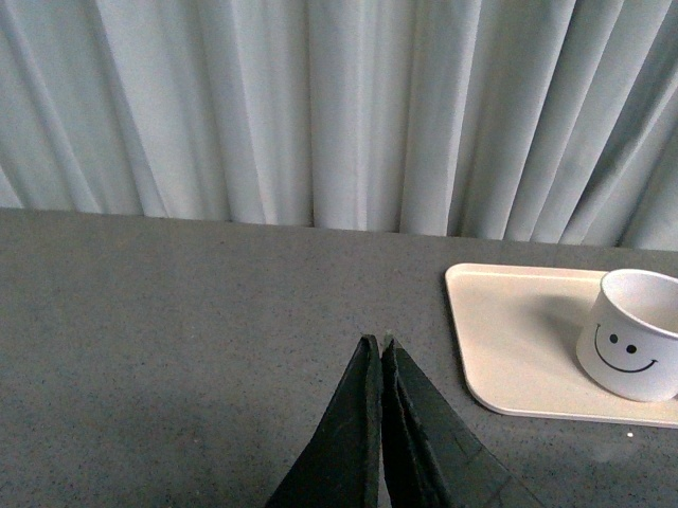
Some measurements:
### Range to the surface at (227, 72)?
~20.4in

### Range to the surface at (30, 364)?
~15.7in

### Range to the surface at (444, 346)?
~16.9in

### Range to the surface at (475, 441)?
~2.6in

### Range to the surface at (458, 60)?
~18.9in

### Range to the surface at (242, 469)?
~12.3in

